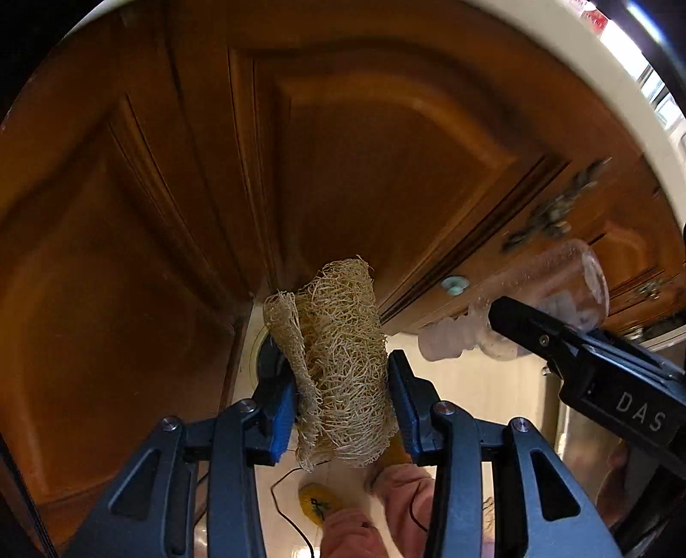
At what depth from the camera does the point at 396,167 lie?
21.9cm

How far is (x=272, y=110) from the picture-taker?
0.18 metres

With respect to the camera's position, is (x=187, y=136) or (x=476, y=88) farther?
(x=187, y=136)

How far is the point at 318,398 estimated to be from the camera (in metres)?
0.10

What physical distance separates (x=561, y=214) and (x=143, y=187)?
1.220 ft

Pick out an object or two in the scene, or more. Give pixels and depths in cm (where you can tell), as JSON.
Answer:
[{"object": "bottle", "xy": [553, 296]}, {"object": "loofah scrubber", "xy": [343, 365], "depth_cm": 10.8}, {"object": "yellow slipper", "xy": [320, 502], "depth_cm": 52.4}]

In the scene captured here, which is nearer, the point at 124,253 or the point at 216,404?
the point at 124,253

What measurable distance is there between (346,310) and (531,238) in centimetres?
25.1

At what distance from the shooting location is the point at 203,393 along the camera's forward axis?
1.221 feet

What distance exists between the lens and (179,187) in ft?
0.64

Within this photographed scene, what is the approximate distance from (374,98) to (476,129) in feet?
0.27

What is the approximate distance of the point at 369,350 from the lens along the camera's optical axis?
11.3 cm

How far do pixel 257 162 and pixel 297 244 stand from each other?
0.559 feet

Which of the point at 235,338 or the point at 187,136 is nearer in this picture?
the point at 187,136

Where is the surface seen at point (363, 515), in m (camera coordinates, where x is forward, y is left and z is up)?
(0.476, -0.055, -0.550)

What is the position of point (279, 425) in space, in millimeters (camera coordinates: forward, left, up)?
(74, 19, -42)

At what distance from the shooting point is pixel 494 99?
126 millimetres

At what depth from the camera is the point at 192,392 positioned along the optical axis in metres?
0.33
